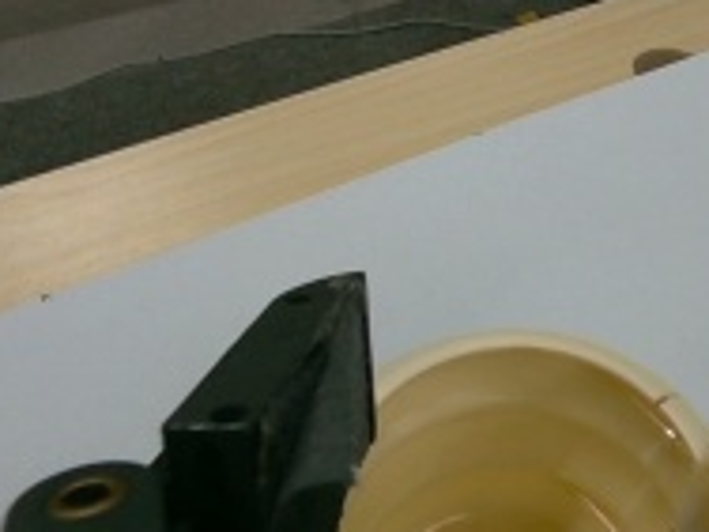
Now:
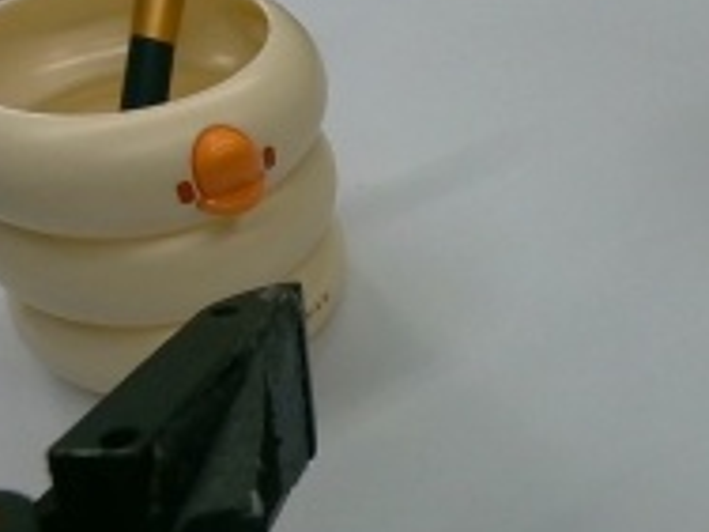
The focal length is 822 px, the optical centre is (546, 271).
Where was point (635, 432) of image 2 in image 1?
out of view
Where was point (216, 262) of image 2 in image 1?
out of view
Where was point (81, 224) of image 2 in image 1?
out of view
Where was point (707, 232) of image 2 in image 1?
out of view
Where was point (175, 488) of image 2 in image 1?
on the gripper
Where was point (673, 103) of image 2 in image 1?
out of view
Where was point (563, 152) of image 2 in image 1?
out of view
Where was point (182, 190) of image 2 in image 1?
out of view
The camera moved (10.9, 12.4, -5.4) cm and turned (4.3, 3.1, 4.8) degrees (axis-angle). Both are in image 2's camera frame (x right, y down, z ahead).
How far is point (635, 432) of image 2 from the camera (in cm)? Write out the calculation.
In image 1: out of view, so can't triangulate
Depth by eye ≈ 25.5 cm
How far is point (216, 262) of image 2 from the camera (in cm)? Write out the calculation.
In image 1: out of view, so can't triangulate
Depth by eye ≈ 21.4 cm
